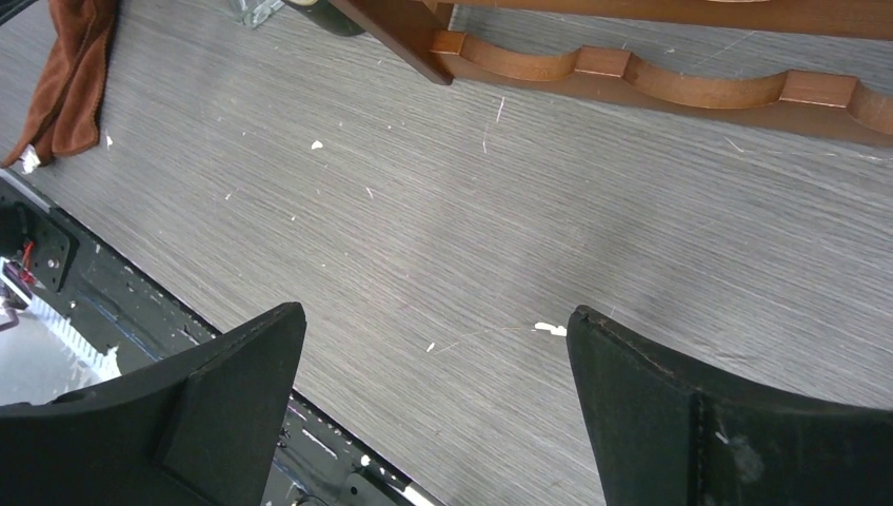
the scalloped rail at pixel (x=813, y=104) distance from fingertips: 198 mm
